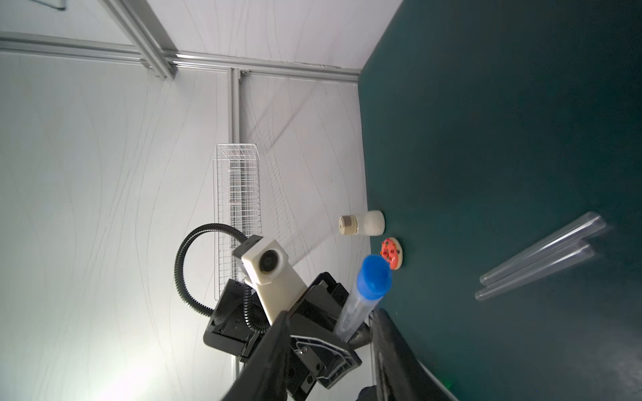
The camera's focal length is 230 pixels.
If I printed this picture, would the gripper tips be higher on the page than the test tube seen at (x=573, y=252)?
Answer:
No.
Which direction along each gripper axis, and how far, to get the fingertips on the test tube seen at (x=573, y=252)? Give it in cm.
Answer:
The gripper should go 23.5 centimetres to the right, 5.5 centimetres down and 11.0 centimetres forward.
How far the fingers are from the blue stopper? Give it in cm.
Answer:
My estimate: 2.9 centimetres.
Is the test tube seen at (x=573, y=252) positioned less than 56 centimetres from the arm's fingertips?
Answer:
yes
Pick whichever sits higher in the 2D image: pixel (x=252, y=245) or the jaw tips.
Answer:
Pixel (x=252, y=245) is higher in the 2D image.
